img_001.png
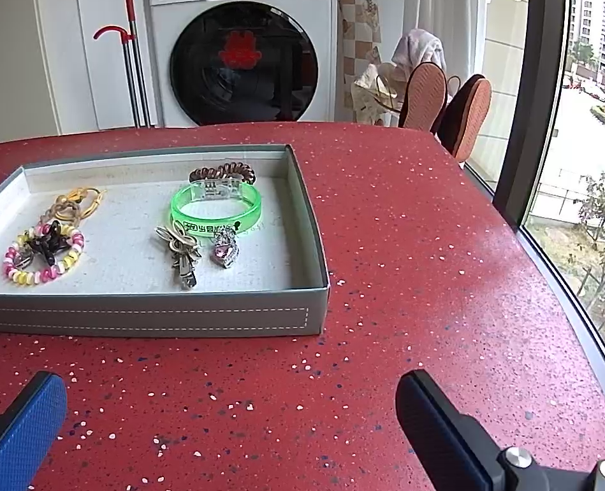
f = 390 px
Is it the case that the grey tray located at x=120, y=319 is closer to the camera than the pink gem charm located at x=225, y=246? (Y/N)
Y.
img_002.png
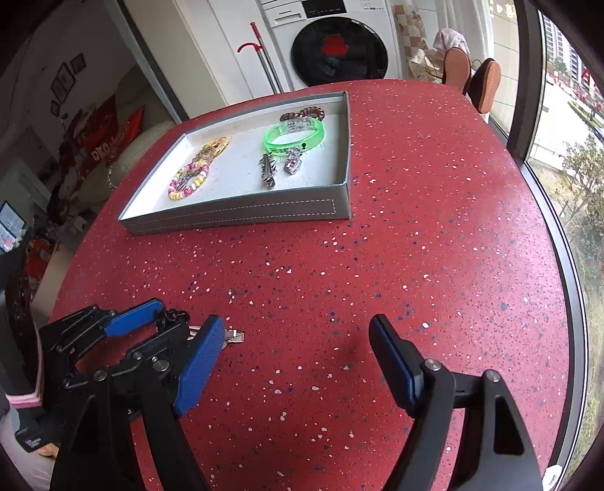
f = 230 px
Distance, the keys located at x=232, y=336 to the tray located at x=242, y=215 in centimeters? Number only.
10.2
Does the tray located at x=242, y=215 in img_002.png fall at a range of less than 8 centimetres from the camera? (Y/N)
N.
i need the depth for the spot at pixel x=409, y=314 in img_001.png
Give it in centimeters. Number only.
24.4
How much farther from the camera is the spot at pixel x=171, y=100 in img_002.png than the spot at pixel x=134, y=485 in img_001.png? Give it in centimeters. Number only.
76.7
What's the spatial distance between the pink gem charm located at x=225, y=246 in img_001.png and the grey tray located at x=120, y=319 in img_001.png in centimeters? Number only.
9.3
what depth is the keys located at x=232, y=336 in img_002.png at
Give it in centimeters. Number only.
15.2
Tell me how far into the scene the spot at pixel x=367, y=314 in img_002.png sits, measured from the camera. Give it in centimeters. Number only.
13.7
